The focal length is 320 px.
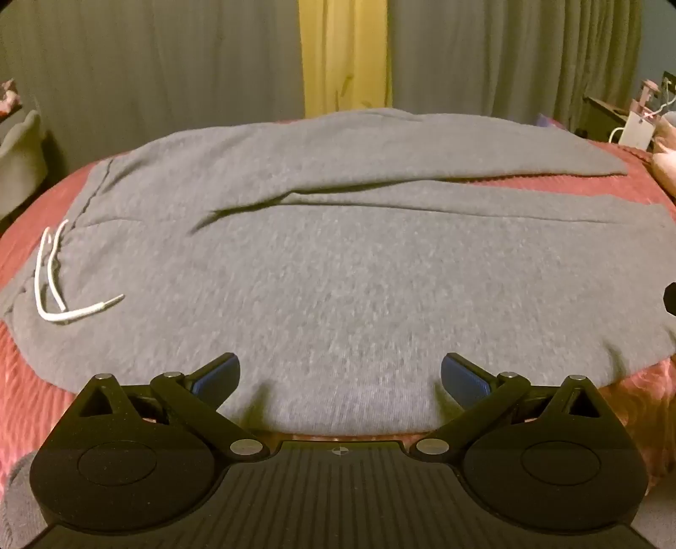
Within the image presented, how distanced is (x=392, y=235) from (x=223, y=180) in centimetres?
19.9

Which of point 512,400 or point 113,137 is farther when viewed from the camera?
point 113,137

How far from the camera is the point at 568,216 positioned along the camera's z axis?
298 mm

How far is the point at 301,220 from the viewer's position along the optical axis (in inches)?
11.55

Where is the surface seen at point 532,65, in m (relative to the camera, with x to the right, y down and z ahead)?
(0.771, -0.853, 0.865)

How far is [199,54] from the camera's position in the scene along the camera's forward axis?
2.745 feet

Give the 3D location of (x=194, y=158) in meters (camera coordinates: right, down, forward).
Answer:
(-0.199, -0.166, 0.380)

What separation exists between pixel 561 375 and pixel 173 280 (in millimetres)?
320

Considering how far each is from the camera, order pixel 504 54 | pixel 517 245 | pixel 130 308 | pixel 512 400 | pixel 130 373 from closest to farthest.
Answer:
pixel 512 400 → pixel 130 373 → pixel 130 308 → pixel 517 245 → pixel 504 54

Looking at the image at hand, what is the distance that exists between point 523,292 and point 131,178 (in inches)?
19.35

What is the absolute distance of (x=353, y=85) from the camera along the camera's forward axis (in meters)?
1.023

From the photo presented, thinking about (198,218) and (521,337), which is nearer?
(521,337)

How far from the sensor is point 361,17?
2.658ft

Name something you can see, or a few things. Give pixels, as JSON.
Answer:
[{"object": "white drawstring", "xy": [39, 275]}, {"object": "grey seat", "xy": [21, 152]}, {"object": "red bedspread", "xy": [25, 392]}, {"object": "nightstand", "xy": [604, 113]}]

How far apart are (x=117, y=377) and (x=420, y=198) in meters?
0.319

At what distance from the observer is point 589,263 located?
0.820 ft

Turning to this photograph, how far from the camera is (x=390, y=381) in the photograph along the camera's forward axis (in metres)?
0.192

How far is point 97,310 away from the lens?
0.736ft
